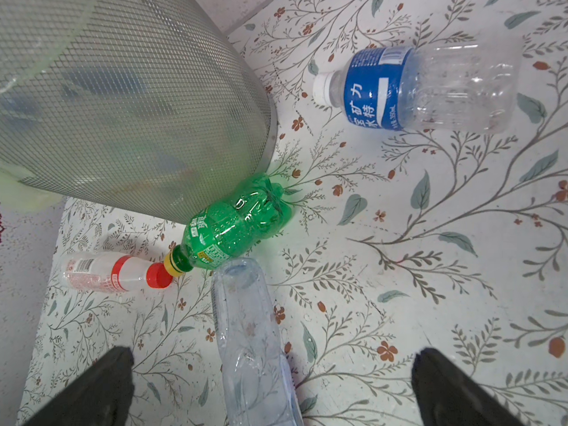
Since the blue-labelled bottle near <434, 86> won't move, the green bottle near <247, 218> must go to the right in the image to meet it.
Sliding the green bottle near <247, 218> over to the blue-labelled bottle near <434, 86> would move it in the image in this vertical direction: up.
